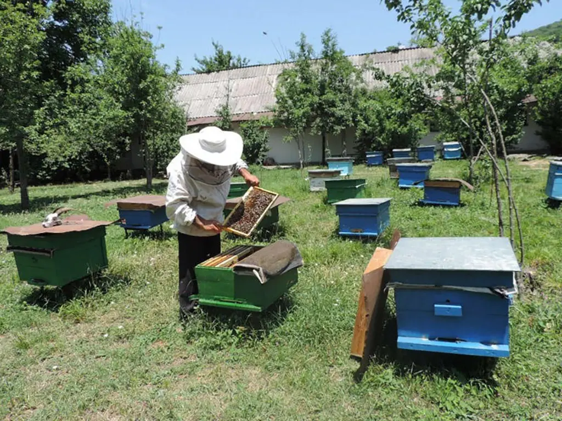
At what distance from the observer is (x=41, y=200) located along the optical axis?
12.7 m

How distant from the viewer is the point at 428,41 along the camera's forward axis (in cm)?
416

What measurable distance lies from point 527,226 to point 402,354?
13.6 ft

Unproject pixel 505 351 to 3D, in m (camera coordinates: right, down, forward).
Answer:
(1.23, 0.77, 2.29)

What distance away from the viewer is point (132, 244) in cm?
596

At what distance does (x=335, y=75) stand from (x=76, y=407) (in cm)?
1708

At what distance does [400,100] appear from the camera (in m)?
5.08

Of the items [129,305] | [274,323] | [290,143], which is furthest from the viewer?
[290,143]

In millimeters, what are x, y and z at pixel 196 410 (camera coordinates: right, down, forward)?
(-499, 1187, 2475)

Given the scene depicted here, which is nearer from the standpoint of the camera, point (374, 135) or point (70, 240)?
point (70, 240)

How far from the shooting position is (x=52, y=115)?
1092 centimetres

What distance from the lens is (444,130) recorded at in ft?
39.5

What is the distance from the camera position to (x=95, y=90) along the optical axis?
12430mm

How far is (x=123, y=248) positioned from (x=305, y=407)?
4.10 m

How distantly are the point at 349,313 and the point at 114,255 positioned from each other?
3444 millimetres

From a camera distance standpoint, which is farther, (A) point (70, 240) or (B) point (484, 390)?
(A) point (70, 240)

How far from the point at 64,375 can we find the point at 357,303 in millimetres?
2319

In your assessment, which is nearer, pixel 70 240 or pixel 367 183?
pixel 70 240

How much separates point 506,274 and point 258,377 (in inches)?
65.1

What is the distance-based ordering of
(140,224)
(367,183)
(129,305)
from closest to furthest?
(129,305) < (140,224) < (367,183)

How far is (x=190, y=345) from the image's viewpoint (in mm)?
3256

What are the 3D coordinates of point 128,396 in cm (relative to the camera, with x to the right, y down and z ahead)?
(-97, 118, 266)

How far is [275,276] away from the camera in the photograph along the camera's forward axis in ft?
10.3
